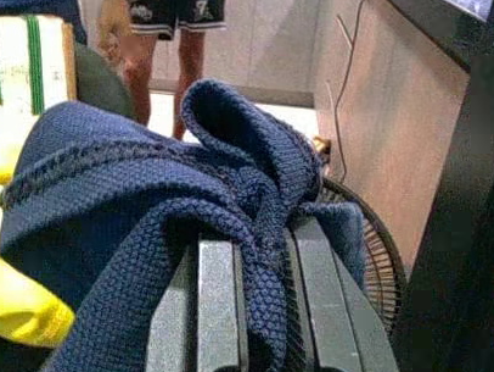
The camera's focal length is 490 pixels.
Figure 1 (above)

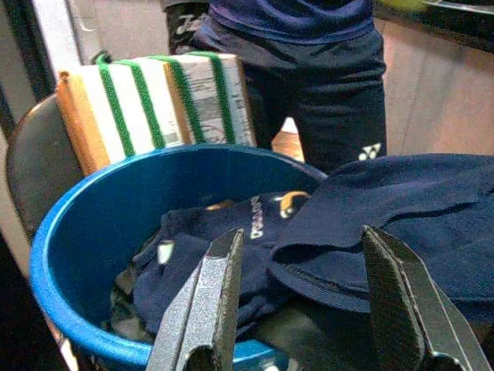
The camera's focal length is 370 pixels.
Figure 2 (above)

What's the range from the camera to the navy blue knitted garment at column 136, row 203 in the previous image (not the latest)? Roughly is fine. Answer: 9 centimetres.
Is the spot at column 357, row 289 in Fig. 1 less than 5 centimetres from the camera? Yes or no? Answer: No.
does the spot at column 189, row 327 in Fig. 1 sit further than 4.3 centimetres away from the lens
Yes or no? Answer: Yes.
